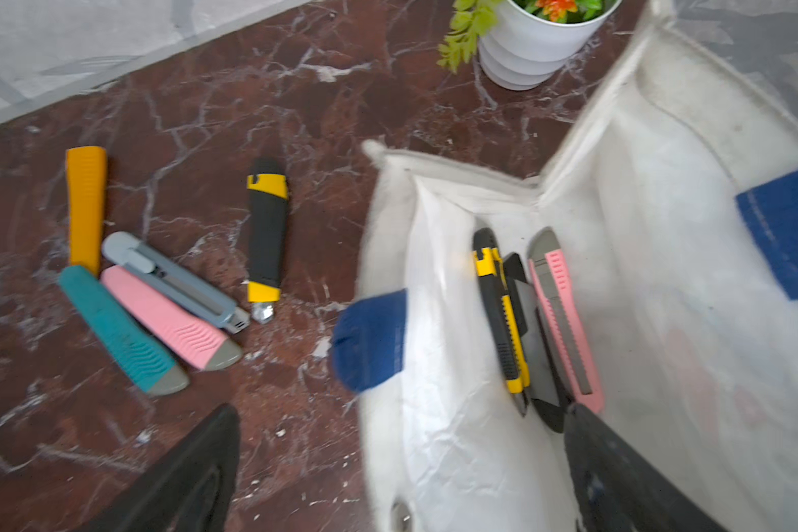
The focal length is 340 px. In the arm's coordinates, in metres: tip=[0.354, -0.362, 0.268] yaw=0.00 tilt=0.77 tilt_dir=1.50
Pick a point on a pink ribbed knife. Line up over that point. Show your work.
Pink ribbed knife: pixel (188, 334)
Spot straight below the gripper: (396, 389)
Offset right in the picture ≈ -0.190 m
Offset up in the picture ≈ 0.028 m
Picture right, in the arm's axes = (cos(yaw), sin(yaw)) = (cos(0.00), sin(0.00)) = (1.000, 0.000)
Picture up, in the arm's axes = (-sin(yaw), cos(yaw)) = (0.000, 1.000)
Move = offset right * picture right + offset up * picture up = -0.190 * (1.000, 0.000) + 0.028 * (0.000, 1.000) = (-0.190, 0.028) m
Target = tip + move = (0.354, -0.362) + (-0.190, 0.028) = (0.164, -0.334) m
Length of the move = sqrt((-0.190)^2 + 0.028^2) = 0.192 m
Already lined up (within 0.02 m)? 0.192 >= 0.02, so no
